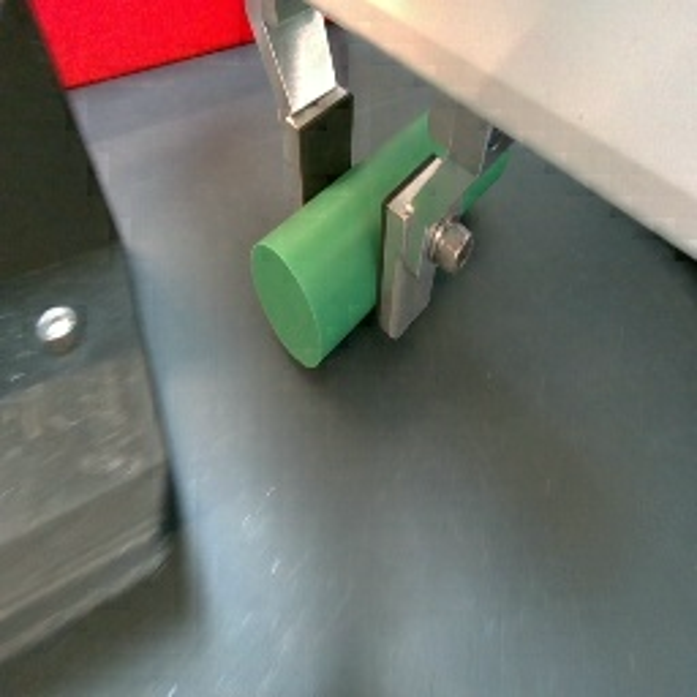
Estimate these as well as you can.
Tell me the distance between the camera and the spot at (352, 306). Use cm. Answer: roughly 13.2 centimetres
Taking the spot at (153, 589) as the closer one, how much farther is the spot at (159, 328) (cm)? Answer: roughly 3.4 centimetres
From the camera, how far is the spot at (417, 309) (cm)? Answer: roughly 14.1 centimetres
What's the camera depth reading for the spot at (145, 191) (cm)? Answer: roughly 17.5 centimetres
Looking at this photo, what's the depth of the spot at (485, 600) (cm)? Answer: roughly 11.7 centimetres
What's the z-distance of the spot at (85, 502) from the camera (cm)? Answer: roughly 11.4 centimetres
